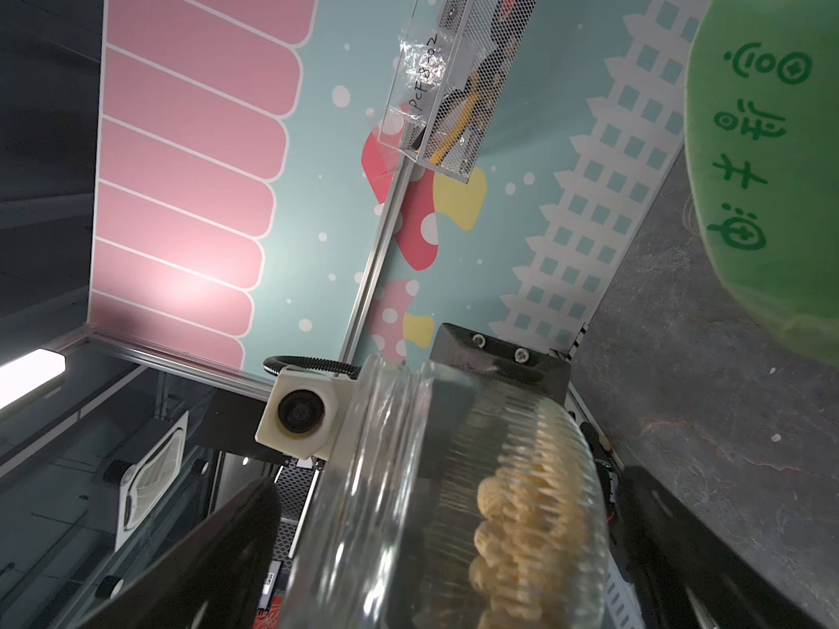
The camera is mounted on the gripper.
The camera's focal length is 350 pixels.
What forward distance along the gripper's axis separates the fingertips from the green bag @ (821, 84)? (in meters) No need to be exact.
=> 0.13 m
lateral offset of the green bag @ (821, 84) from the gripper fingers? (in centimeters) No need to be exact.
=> right by 18 cm
